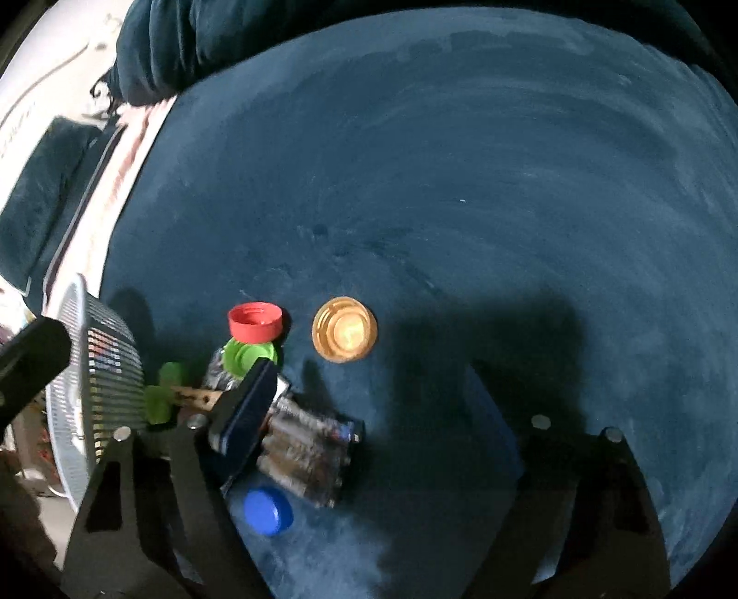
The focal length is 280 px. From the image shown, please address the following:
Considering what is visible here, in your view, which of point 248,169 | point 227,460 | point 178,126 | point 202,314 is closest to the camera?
point 227,460

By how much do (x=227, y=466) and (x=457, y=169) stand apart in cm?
17.4

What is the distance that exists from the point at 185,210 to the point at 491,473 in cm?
32.0

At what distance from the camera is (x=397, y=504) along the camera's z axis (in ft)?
0.352

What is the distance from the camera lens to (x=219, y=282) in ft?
0.608

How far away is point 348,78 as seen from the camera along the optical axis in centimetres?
20.7

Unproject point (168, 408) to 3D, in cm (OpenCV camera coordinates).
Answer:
(-14.4, 8.4, 16.0)

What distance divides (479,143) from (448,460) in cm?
17.4

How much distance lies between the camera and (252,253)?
181mm

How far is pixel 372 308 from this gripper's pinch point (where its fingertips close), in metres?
0.032

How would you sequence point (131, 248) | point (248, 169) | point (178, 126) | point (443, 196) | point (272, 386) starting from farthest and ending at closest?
point (178, 126) > point (131, 248) > point (248, 169) > point (443, 196) > point (272, 386)

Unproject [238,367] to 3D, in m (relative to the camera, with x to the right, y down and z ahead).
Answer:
(-0.074, 0.043, 0.151)

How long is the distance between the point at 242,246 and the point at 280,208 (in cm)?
3.8

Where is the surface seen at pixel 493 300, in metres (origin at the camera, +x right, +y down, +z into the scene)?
(0.059, 0.003, 0.121)

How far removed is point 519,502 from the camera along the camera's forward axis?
51mm

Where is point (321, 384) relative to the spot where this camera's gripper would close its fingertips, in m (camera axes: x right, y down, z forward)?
(-0.023, 0.010, 0.010)

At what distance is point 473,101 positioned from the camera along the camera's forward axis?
6.09 inches

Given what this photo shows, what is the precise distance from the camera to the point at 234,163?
0.224m

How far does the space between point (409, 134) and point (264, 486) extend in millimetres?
235

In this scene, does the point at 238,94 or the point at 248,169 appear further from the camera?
the point at 238,94

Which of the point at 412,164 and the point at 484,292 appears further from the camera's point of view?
the point at 412,164

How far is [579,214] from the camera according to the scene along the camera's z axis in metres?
0.113

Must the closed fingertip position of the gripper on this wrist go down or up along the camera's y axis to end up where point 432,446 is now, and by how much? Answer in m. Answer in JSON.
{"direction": "down", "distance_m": 0.032}

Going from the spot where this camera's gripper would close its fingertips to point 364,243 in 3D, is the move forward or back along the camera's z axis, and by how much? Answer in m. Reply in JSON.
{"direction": "forward", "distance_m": 0.023}

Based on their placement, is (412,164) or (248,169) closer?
(412,164)

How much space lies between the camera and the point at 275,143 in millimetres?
209

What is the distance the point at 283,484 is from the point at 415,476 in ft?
0.231
